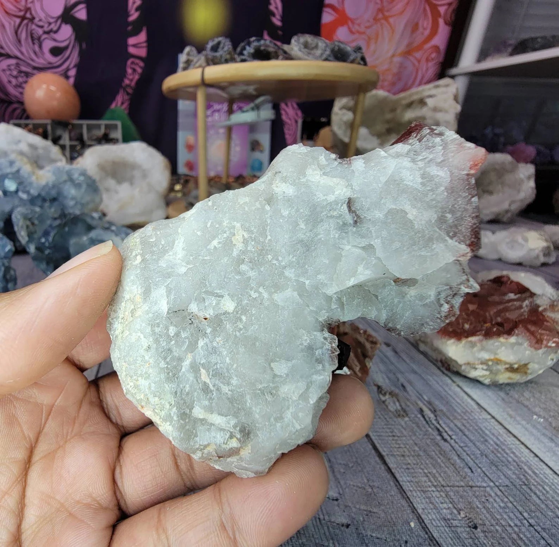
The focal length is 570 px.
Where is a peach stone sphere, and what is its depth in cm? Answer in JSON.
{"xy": [51, 98], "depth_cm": 79.3}
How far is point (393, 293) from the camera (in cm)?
33.6
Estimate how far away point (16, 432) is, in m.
0.349
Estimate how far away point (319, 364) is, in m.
0.325
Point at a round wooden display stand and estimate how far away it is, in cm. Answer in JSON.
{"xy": [271, 86], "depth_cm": 65.2}
